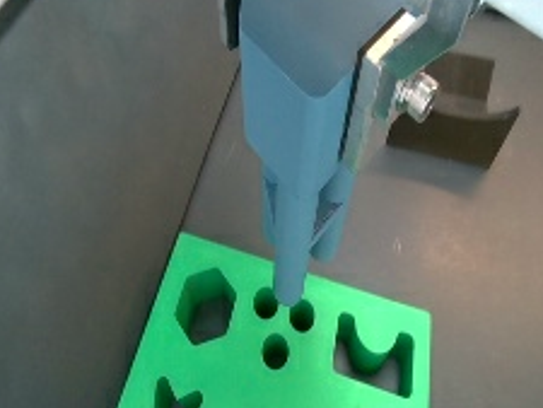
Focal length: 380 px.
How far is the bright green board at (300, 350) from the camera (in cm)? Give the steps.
Real size ~ 23.7 cm
Opposite edges: (138, 350), (428, 350)
Size in the image = 428 - 138 = 290 px
Distance from the camera = focal length * real size / size in the image = 380 * 23.7 / 290 = 31.1 cm
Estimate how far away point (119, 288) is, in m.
0.35
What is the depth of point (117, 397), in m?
0.34
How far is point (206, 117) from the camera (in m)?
0.46
